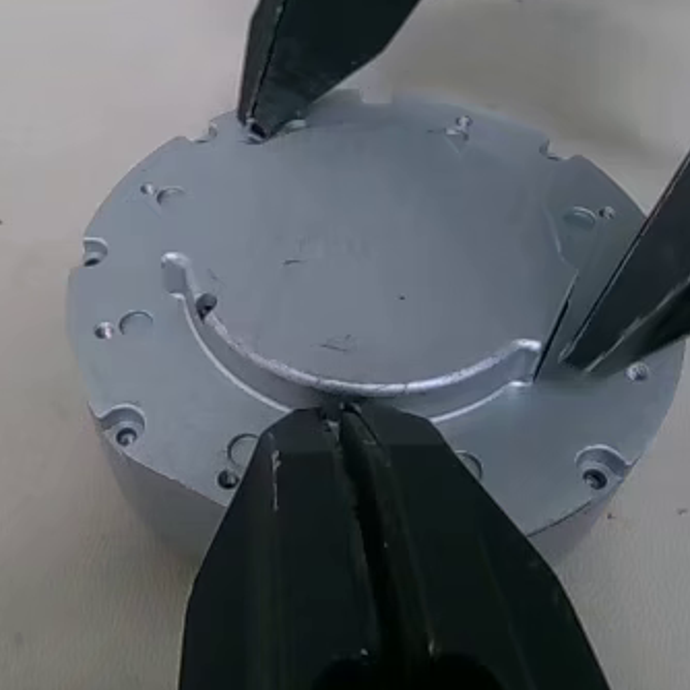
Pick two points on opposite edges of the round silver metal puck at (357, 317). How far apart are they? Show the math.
Actual span ~ 6.9 cm
Endpoints: (69, 333), (562, 306)
Apparent span = sqrt((562 - 69)**2 + (333 - 306)**2) = 494 px
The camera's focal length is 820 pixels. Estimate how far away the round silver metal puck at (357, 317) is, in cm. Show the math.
Depth = focal length * actual span / apparent span = 820 * 6.9 / 494 = 11.5 cm
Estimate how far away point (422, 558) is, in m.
0.065
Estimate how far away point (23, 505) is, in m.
0.127
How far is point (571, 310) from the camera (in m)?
0.114
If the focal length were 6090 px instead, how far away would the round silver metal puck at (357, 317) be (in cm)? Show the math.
Depth = focal length * actual span / apparent span = 6090 * 6.9 / 494 = 85.1 cm
